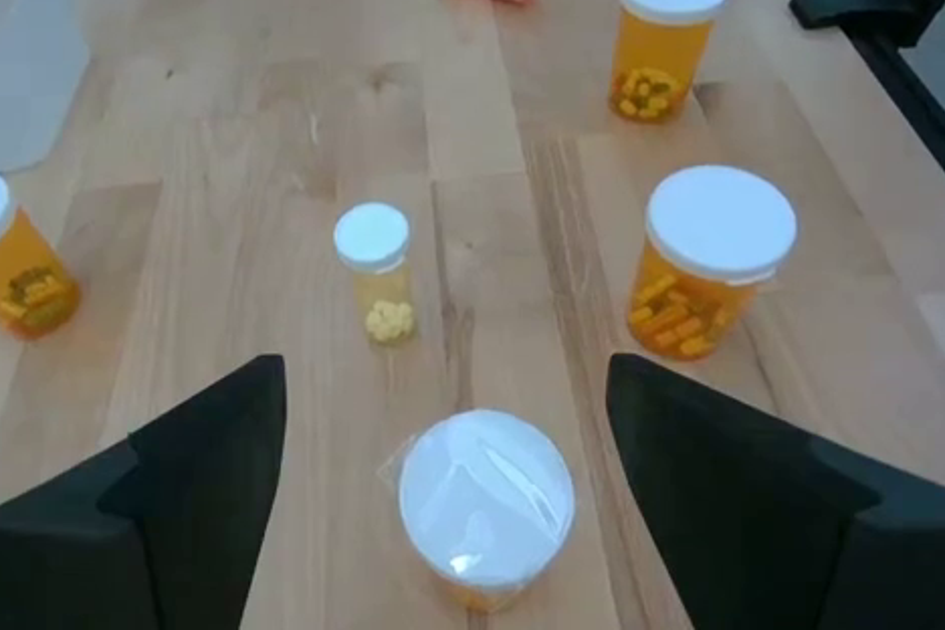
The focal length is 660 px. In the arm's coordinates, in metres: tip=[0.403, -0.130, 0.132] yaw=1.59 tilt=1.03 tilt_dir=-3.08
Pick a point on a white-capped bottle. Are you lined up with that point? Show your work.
White-capped bottle: at (487, 495)
Spot straight below the gripper: (453, 521)
Offset right in the picture ≈ 0.009 m
Offset up in the picture ≈ 0.006 m
Picture right, in the arm's axes = (cos(yaw), sin(yaw)) = (cos(1.59), sin(1.59)) = (-0.019, 1.000)
Picture up, in the arm's axes = (-sin(yaw), cos(yaw)) = (-1.000, -0.019)
Move = offset right * picture right + offset up * picture up = 0.009 * (-0.019, 1.000) + 0.006 * (-1.000, -0.019) = (-0.006, 0.009) m
Target = tip + move = (0.403, -0.130) + (-0.006, 0.009) = (0.397, -0.121) m
Distance to move = sqrt((-0.006)^2 + 0.009^2) = 0.011 m
Lined up (within 0.02 m)? 0.011 < 0.02, so yes
